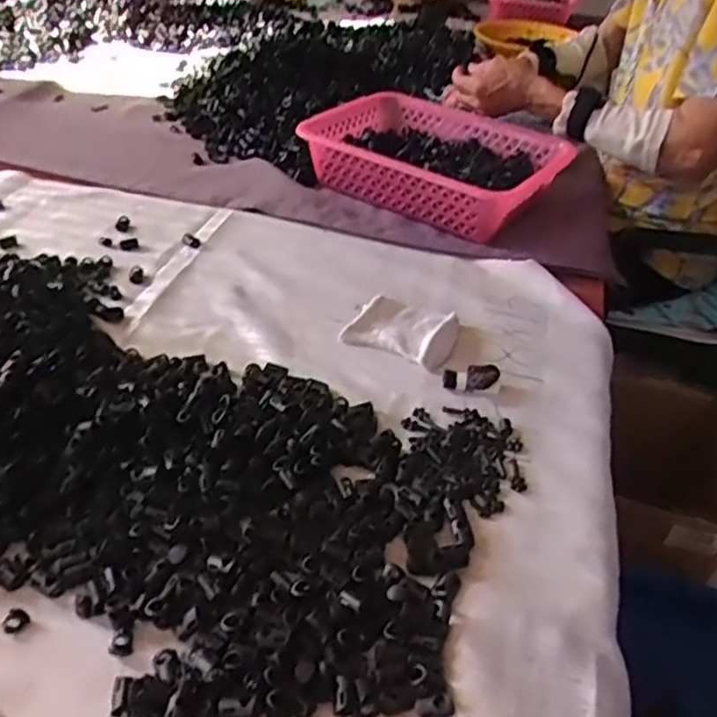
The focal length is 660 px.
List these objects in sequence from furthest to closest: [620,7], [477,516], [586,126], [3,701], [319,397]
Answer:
[620,7], [586,126], [319,397], [477,516], [3,701]

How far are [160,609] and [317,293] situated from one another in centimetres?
35.0

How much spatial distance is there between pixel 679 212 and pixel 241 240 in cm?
46.9

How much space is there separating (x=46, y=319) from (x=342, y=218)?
1.094 ft

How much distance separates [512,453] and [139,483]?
0.269 metres

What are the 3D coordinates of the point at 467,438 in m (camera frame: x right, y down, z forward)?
(0.084, 0.061, 0.506)

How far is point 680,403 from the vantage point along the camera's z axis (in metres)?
0.779

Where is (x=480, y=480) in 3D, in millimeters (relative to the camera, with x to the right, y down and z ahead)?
(88, 88, 473)

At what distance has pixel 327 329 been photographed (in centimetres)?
60.8

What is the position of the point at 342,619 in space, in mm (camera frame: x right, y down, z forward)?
(-9, 152, 384)

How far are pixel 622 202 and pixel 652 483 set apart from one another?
315 mm

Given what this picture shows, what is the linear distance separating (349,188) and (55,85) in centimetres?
55.3

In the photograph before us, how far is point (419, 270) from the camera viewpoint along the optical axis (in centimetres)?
66.4

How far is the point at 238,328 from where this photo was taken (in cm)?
60.3

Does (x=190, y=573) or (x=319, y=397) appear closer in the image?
(x=190, y=573)

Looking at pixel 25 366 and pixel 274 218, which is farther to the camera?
pixel 274 218

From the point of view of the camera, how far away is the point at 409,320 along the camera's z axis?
60.5 centimetres

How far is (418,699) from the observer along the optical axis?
0.359 m

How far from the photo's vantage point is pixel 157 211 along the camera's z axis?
0.757 m

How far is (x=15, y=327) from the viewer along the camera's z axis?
0.514m

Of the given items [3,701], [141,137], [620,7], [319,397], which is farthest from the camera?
[141,137]

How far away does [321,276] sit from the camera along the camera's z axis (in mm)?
672

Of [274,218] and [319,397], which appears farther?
[274,218]
